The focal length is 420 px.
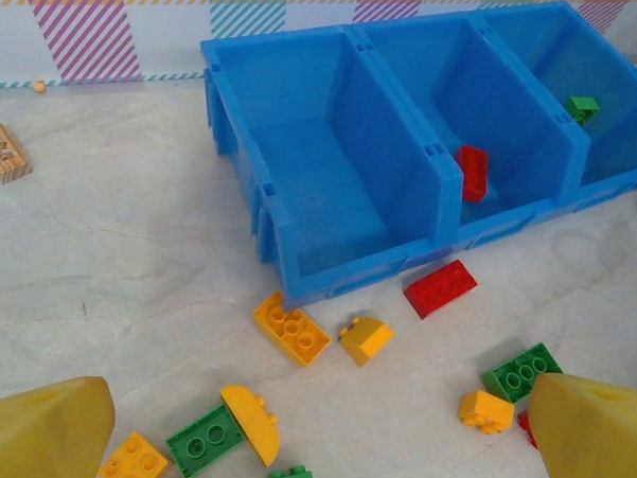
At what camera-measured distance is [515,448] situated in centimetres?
35.0

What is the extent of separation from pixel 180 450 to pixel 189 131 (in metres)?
0.320

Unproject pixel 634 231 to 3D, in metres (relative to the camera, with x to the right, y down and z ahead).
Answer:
(0.380, -0.009, 0.497)

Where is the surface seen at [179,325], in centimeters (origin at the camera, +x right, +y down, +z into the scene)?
(-11.9, 7.4, 35.4)

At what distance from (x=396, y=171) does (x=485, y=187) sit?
130 millimetres

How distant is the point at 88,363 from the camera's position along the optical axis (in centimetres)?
32.8

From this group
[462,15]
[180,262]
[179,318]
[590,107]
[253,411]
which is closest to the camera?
[253,411]

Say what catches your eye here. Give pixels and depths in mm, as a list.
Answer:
- yellow brick (290,328): 353 mm

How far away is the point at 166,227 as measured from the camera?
398 millimetres

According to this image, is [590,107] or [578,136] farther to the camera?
[590,107]

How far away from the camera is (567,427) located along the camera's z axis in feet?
0.263

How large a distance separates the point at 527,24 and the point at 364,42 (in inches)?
9.47

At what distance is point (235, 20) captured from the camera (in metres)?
0.480

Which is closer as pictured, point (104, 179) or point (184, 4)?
point (104, 179)

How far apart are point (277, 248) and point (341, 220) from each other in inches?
4.32

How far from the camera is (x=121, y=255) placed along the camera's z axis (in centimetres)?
37.6

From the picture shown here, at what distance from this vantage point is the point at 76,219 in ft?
1.267

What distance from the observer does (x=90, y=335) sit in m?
0.338
